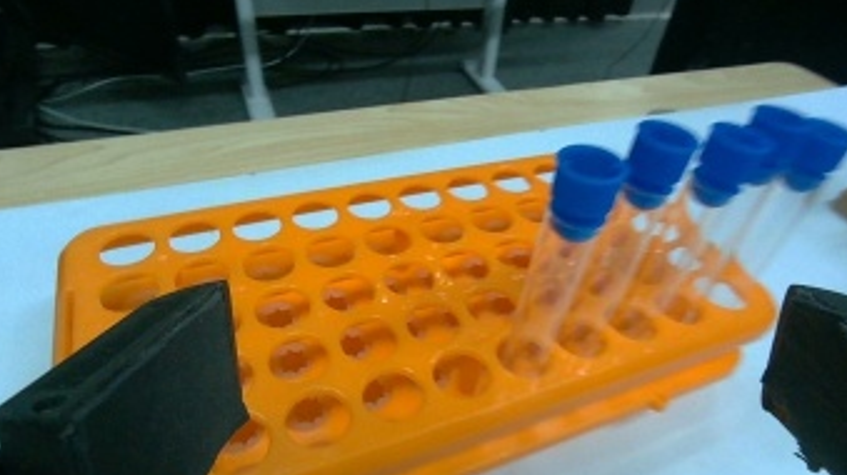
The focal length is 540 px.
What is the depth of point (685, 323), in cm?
19.7
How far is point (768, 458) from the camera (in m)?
0.215
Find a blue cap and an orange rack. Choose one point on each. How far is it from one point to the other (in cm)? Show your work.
Blue cap: pixel (590, 168), depth ~ 13.5 cm
Orange rack: pixel (373, 268), depth ~ 19.8 cm
Difference across the image ~ 6.7 cm
Depth difference = 19.8 - 13.5 = 6.3 cm
Straight-line distance = sqrt(difference across the image**2 + depth difference**2) = sqrt(6.7**2 + 6.3**2) = 9.2 cm
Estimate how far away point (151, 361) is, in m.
0.066
